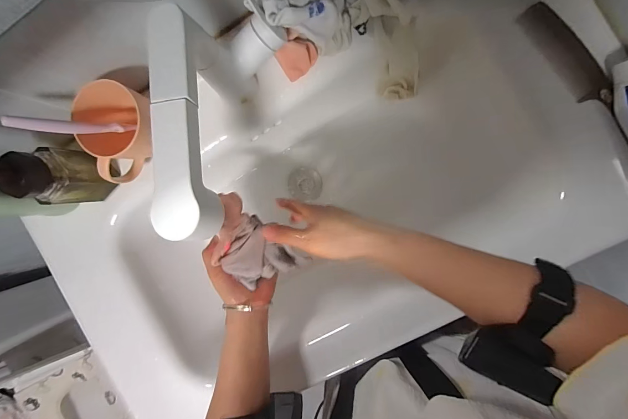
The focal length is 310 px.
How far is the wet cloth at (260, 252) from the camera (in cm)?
37.6
